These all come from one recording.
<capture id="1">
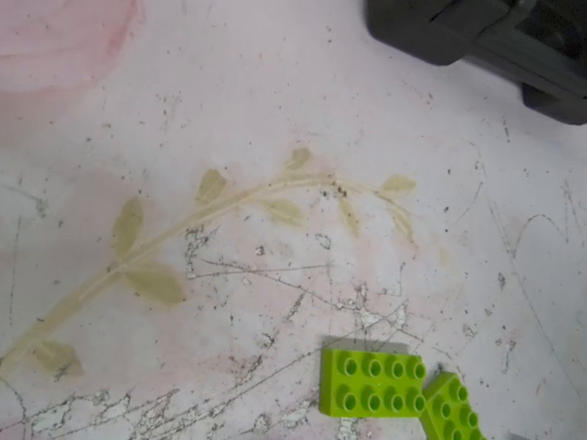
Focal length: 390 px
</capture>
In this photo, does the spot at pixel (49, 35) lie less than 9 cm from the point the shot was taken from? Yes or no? no
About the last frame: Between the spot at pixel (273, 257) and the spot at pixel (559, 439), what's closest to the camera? the spot at pixel (273, 257)
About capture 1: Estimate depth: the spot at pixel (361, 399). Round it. 21 cm
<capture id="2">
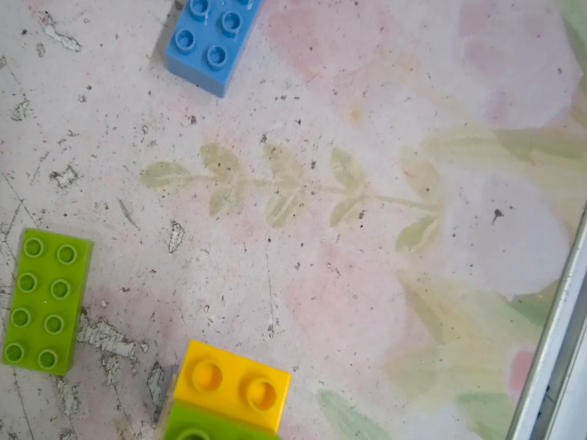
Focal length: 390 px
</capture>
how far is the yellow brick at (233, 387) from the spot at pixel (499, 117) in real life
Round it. 20 cm
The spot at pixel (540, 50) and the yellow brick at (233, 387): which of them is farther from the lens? the spot at pixel (540, 50)
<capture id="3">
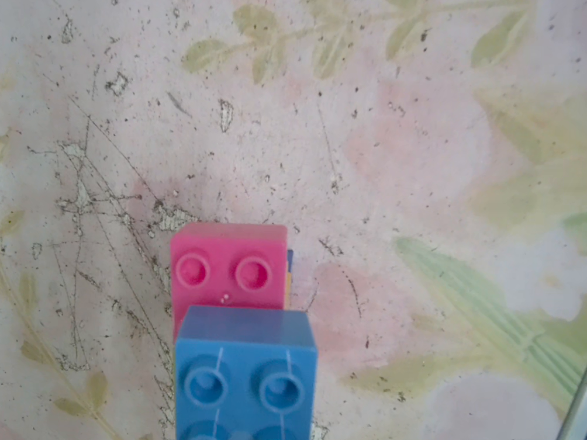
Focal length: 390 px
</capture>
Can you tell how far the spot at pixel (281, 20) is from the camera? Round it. 20 cm
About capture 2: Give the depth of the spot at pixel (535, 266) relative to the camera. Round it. 24 cm
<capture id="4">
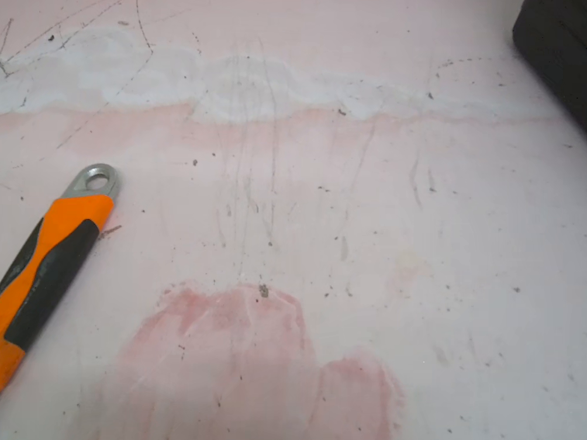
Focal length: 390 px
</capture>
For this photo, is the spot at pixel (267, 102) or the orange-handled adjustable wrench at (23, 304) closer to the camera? the orange-handled adjustable wrench at (23, 304)
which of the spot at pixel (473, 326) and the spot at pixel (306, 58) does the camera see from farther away the spot at pixel (306, 58)
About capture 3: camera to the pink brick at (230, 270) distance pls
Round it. 10 cm
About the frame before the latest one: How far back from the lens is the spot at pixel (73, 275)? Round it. 23 cm
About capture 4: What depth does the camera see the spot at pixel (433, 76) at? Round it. 28 cm
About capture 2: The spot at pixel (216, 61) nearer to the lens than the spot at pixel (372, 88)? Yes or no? yes
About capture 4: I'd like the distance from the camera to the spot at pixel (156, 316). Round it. 16 cm
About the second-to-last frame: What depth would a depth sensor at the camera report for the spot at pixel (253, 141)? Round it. 21 cm
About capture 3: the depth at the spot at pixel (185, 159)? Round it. 22 cm
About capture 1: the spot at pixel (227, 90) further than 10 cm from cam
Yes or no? yes
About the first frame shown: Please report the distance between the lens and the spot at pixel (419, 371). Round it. 23 cm
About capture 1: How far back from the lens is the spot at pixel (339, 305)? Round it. 22 cm
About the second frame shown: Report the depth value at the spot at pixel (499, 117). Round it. 24 cm
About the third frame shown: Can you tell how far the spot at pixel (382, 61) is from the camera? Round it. 21 cm
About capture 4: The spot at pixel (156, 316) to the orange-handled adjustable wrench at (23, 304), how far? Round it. 5 cm
